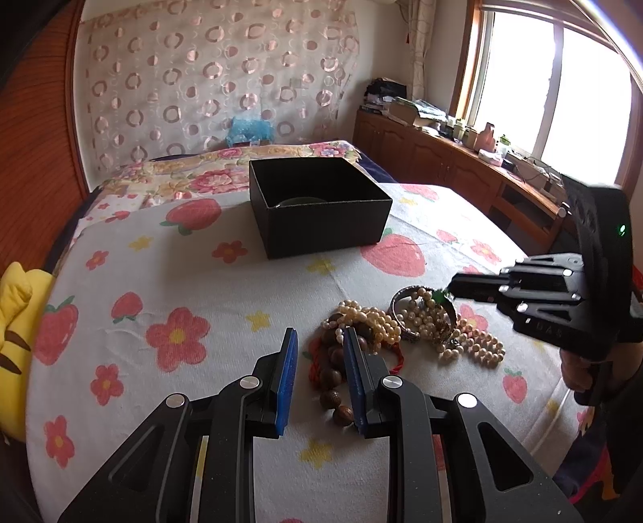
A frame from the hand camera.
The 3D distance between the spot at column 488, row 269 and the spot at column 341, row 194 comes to 22.2 centimetres.
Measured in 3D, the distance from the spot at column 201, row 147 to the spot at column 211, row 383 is 209.6 centimetres.
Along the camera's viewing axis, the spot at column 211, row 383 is 14.3 centimetres out.
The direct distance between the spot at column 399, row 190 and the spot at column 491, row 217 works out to 116.0 centimetres.
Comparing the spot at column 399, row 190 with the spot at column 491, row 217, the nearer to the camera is the spot at column 399, row 190.
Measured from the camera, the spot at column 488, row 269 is 27.2 centimetres away.
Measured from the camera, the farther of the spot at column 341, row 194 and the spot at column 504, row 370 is the spot at column 341, row 194.
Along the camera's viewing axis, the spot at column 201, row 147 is 167.1 centimetres out.
